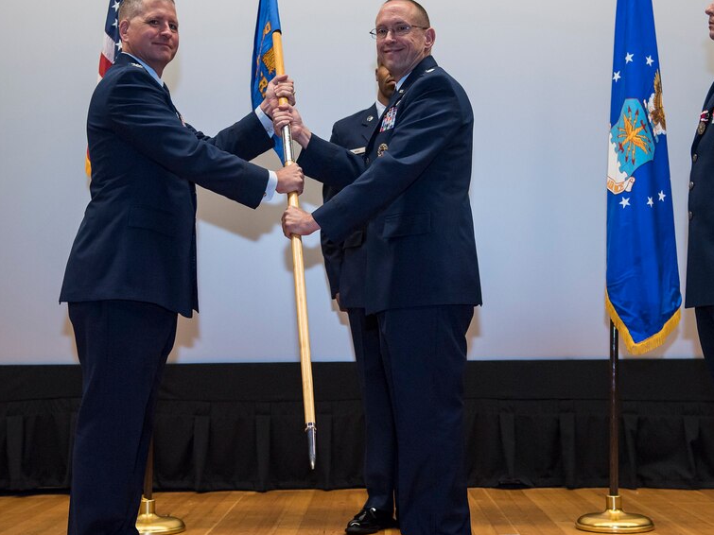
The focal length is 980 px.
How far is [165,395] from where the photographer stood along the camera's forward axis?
16.4 ft

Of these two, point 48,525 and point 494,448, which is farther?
point 494,448

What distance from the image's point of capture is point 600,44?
5.11m

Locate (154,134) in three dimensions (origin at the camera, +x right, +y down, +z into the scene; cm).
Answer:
(-61, -40, 299)

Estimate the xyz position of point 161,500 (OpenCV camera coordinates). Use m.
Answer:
(-0.94, 1.11, 4.72)

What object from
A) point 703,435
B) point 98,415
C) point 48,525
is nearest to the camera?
point 98,415

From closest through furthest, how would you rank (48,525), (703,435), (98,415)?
(98,415) → (48,525) → (703,435)

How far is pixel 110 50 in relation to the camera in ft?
13.6

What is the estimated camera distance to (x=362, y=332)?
4.08 m

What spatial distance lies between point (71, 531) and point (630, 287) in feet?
7.63

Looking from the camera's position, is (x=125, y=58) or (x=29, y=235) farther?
(x=29, y=235)

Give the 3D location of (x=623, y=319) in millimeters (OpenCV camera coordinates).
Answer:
(1082, 209, 3984)

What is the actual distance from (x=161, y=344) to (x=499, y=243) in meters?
2.49

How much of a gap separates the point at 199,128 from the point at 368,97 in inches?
35.6

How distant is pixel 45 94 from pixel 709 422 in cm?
378

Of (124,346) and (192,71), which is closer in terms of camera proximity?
(124,346)

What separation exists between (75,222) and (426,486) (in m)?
2.89

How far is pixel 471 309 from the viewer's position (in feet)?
10.0

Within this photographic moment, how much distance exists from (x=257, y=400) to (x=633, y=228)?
209cm

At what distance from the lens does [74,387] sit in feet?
16.3

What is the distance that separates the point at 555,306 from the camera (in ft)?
16.7

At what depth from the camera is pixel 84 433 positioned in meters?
2.91

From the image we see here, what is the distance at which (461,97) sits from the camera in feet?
10.1
